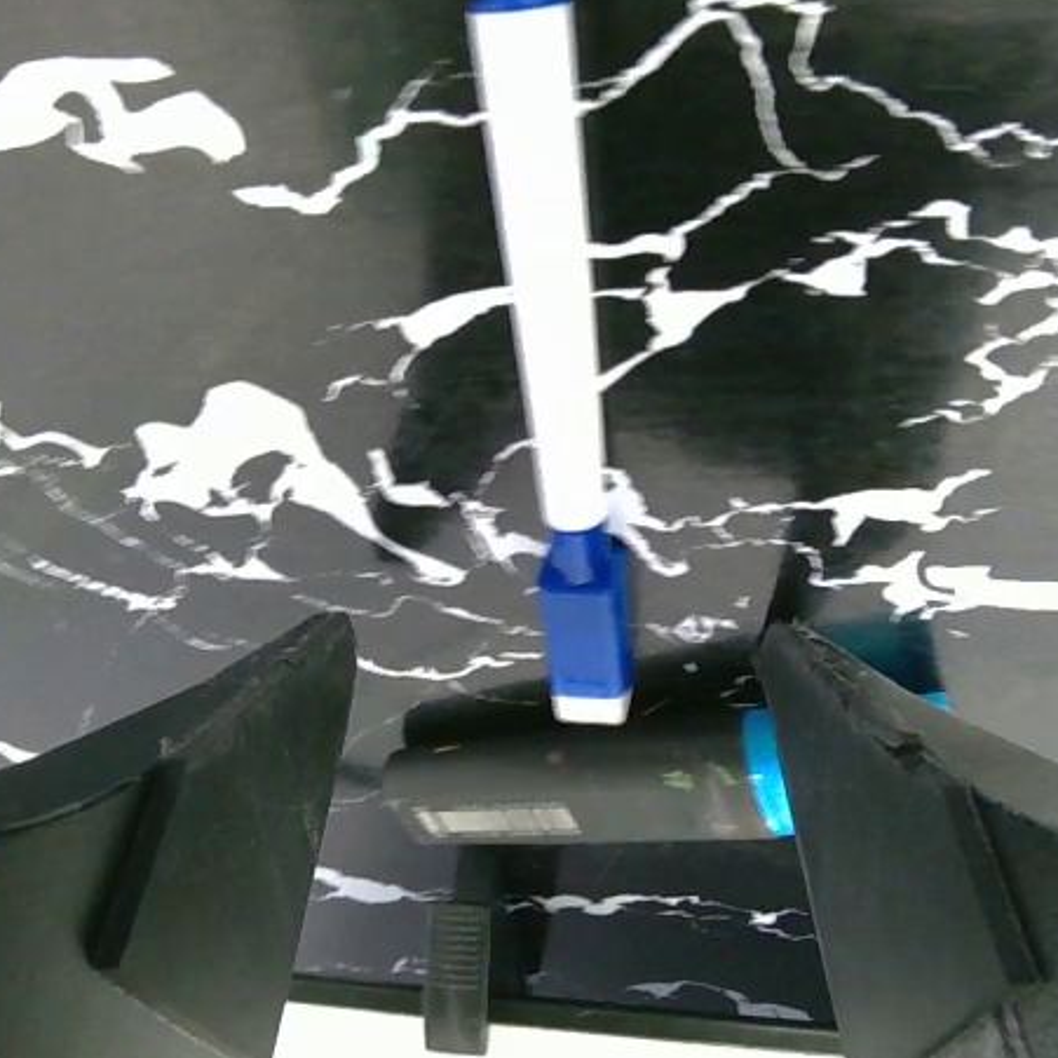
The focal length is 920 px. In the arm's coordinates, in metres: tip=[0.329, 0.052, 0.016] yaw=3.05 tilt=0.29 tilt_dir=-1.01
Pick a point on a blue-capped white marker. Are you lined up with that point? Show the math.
Blue-capped white marker: pixel (519, 19)
Going straight down, the gripper lands at: (561, 638)
Offset right in the picture ~ -0.006 m
Offset up in the picture ~ 0.090 m
Picture right, in the arm's axes = (cos(yaw), sin(yaw)) = (cos(3.05), sin(3.05)) = (-0.996, 0.091)
Picture up, in the arm's axes = (-sin(yaw), cos(yaw)) = (-0.091, -0.996)
Move = offset right * picture right + offset up * picture up = -0.006 * (-0.996, 0.091) + 0.090 * (-0.091, -0.996) = (-0.002, -0.090) m
Goal = tip + move = (0.329, 0.052) + (-0.002, -0.090) = (0.327, -0.038) m
Distance to move = sqrt((-0.002)**2 + (-0.090)**2) = 0.090 m
Lined up (within 0.02 m)? 0.090 >= 0.02, so no
